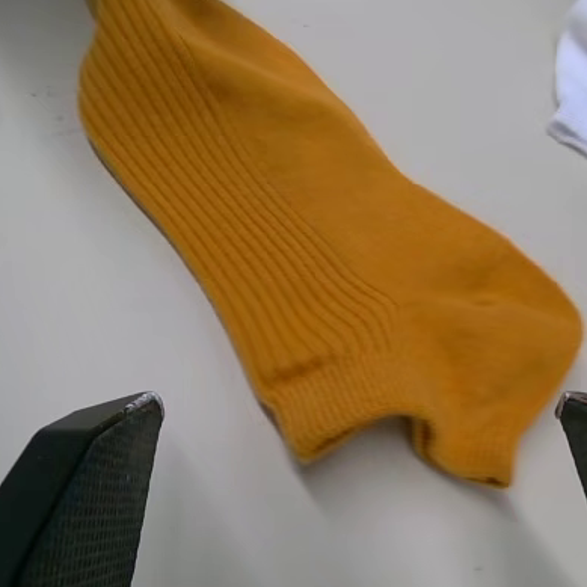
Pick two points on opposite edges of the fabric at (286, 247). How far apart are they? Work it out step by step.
Actual size ≈ 15.5 cm
Edge pixels: (83, 69), (514, 447)
Size in the image = √((514 − 83)² + (447 − 69)²) = 573 px
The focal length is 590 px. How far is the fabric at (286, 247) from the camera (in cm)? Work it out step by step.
Distance from the camera = focal length × actual size / size in the image = 590 × 15.5 / 573 = 16.0 cm
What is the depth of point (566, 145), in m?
0.222
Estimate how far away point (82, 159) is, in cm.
16.4
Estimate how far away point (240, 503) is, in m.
0.128
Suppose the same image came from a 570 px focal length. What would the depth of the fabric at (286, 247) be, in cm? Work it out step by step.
Distance from the camera = focal length × actual size / size in the image = 570 × 15.5 / 573 = 15.4 cm
